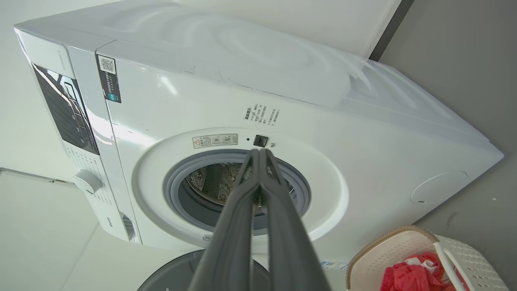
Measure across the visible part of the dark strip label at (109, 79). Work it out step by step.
Actual size ~ 6.4 cm
Opposite edges: (105, 56), (113, 101)
Size in the image = sqrt((113 - 105)**2 + (101 - 56)**2) = 46 px
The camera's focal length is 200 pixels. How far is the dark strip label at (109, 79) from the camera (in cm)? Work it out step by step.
Depth = focal length * actual size / size in the image = 200 * 6.4 / 46 = 27.8 cm
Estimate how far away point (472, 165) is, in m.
0.365
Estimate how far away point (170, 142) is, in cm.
35.9
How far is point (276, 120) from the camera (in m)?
0.304
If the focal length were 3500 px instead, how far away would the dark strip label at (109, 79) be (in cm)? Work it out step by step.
Depth = focal length * actual size / size in the image = 3500 * 6.4 / 46 = 487.0 cm
